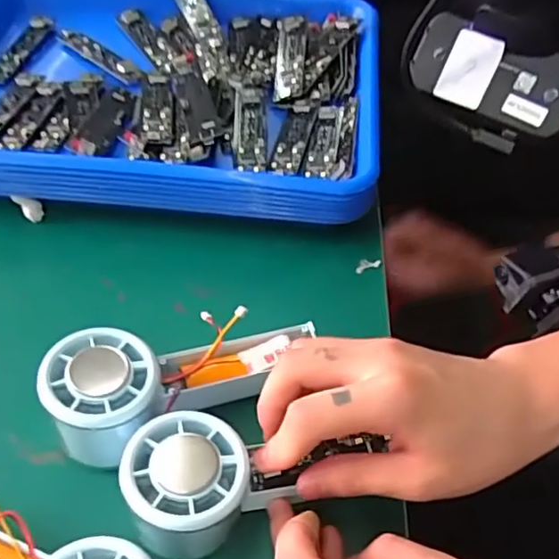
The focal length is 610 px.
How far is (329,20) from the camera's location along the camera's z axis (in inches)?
21.49

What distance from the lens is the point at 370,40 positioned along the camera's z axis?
0.513m

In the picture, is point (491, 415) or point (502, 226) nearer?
point (491, 415)

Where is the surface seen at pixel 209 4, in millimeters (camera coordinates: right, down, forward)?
(-60, -234, 555)

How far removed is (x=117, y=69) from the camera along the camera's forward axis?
50.6cm

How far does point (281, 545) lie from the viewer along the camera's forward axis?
0.238m

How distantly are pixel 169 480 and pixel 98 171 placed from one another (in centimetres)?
22.7

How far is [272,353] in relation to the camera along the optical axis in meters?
0.340

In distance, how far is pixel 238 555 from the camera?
295mm

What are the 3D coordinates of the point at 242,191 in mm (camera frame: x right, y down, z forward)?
(-24, -56, 408)

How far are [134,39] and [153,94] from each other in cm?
10.7

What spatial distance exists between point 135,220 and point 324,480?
0.802 ft

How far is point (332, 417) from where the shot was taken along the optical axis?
0.256 m

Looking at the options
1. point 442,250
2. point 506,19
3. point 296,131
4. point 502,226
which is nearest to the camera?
point 506,19

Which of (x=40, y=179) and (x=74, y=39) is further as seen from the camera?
(x=74, y=39)

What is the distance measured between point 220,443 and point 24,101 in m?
0.334

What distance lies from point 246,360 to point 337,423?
92 mm

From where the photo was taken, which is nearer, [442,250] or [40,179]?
[40,179]

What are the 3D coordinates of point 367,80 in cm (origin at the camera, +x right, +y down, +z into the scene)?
(6.7, -14.8, 48.0)

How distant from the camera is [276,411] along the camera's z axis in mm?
287

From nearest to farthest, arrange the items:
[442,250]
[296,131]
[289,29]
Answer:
[296,131] → [289,29] → [442,250]

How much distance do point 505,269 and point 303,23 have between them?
29.5 centimetres

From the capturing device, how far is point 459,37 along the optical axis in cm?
39.0
